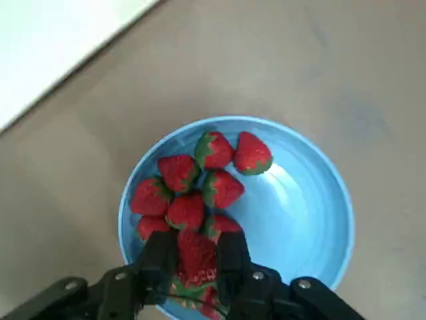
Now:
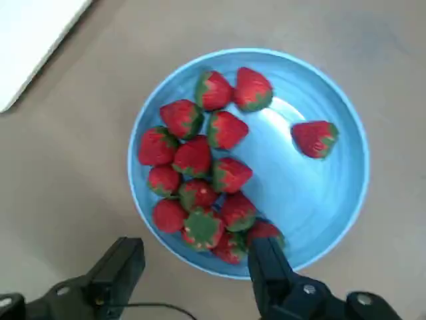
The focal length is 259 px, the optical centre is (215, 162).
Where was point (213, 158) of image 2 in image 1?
[207, 215]
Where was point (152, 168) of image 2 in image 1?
[142, 216]
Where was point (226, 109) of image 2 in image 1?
[225, 168]
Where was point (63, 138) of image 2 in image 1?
[51, 173]
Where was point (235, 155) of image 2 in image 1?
[229, 212]
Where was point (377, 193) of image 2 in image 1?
[358, 261]
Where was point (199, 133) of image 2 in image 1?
[195, 187]
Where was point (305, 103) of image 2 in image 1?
[300, 171]
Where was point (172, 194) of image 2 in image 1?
hidden
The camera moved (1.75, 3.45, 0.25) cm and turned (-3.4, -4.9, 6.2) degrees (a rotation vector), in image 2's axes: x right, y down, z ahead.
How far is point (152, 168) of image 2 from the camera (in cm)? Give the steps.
Same point in image 1: (142, 216)
Lens distortion: small
Corrected for the turn = (142, 216) rotated by (3.4, 4.9, -6.2) degrees = (171, 205)
Parallax in y = 205 - 168 = 37 px
Pixels from centre = 205 - 162 = 43 px
Depth = (focal length * move down - pixels from centre * move ahead) / parallax = (259 * 3.45 - 43 * 0.25) / 37 = (893.55 - 10.75) / 37 = 882.8 / 37 = 23.9 cm
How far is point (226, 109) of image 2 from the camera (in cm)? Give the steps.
Same point in image 1: (225, 168)
Lens distortion: small
Corrected for the turn = (225, 168) rotated by (3.4, 4.9, -6.2) degrees = (247, 150)
Parallax in y = 150 - 109 = 41 px
Pixels from centre = 150 - 162 = -12 px
Depth = (focal length * move down - pixels from centre * move ahead) / parallax = (259 * 3.45 - (-12) * 0.25) / 41 = (893.55 - (-3)) / 41 = 896.55 / 41 = 21.9 cm
